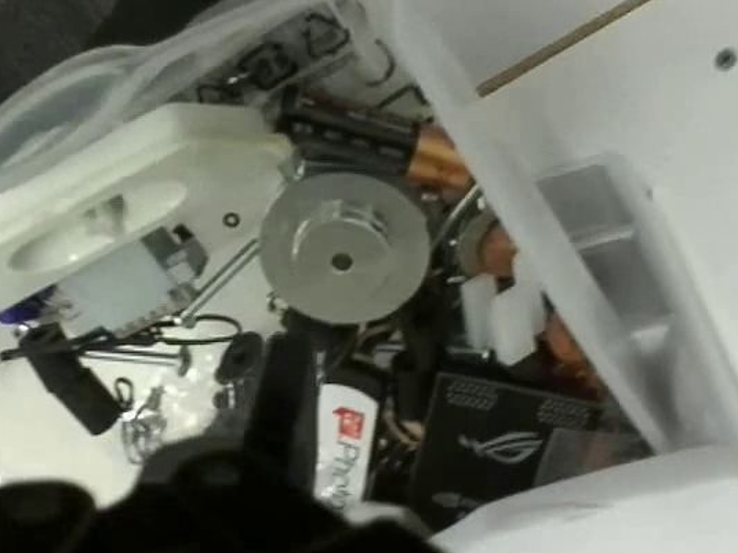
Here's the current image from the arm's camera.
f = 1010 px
How much larger is the depth of pixel [192, 385] than that of the drawer at [557, 272]? Reply in plain English.
The range offset of pixel [192, 385] beyond the drawer at [557, 272] is 2.5 inches.
How far does the camera sit from the grey disc at [344, 250]? Reply in plain English.
In camera coordinates, the grey disc at [344, 250] has a depth of 9.9 inches.
Between pixel [724, 272] and pixel [182, 247], which is nearer the lens? Reply in plain English.
Of pixel [182, 247] and pixel [724, 272], the shallower in depth is pixel [182, 247].
Pixel [374, 378] further away than pixel [537, 202]?
yes
Measure the straight-line distance from pixel [724, 272] to the drawer at [557, 272]. Reply in plain English.
Straight-line distance, pixel [724, 272] to the drawer at [557, 272]: 8.0 inches.
please estimate depth for pixel [144, 341]
Reply in plain English.
Pixel [144, 341] has a depth from the camera of 11.1 inches.
